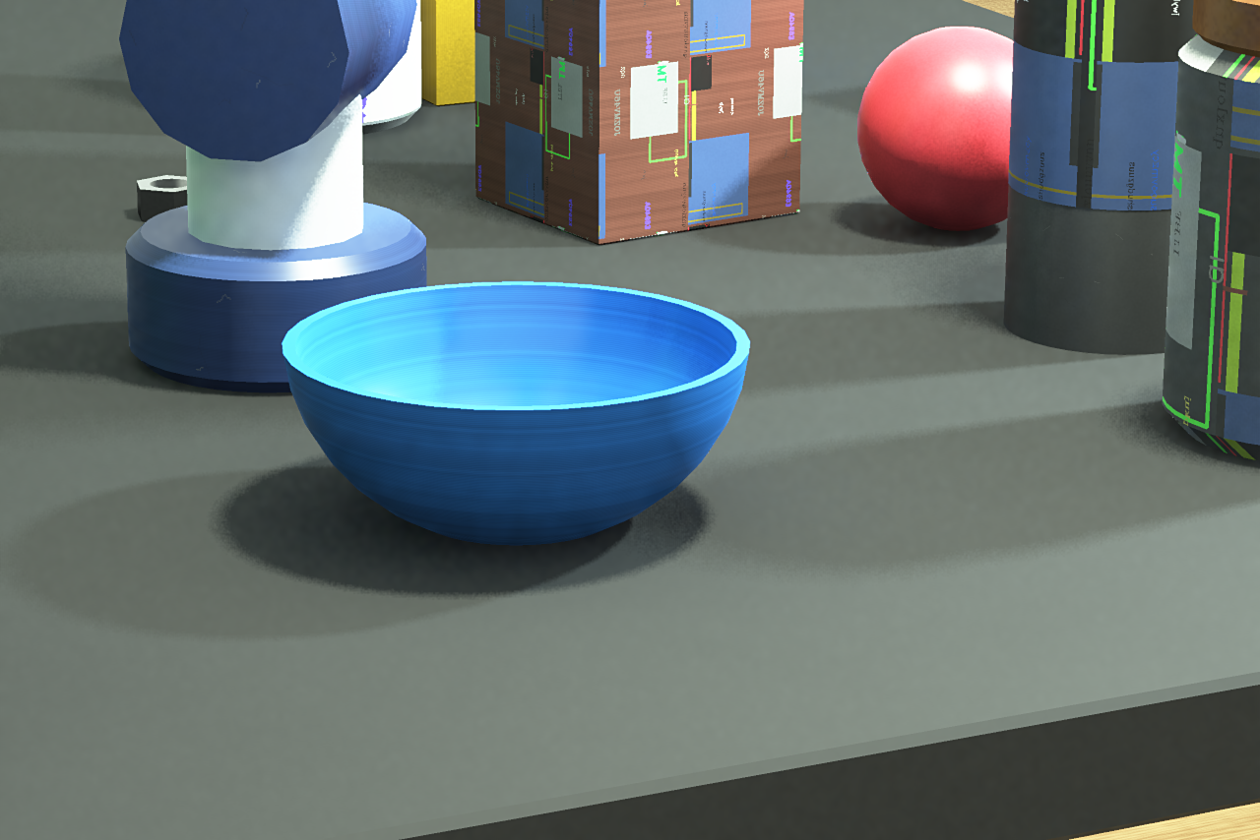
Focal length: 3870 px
Q1. Which is closer to where the photo was taken from, the bowl at (516,363) or the ball at (941,128)?
A1. the bowl

Q2. Tell me the distance from the viewpoint to point (1121,227). Roughly is fine.
A2. about 103 cm

Q3. For this image, is the camera closer to point (796,438) or not, when compared with point (701,635)?
A3. nope

Q4. What depth does the camera see point (999,37) at? Roughly is fine.
A4. about 115 cm

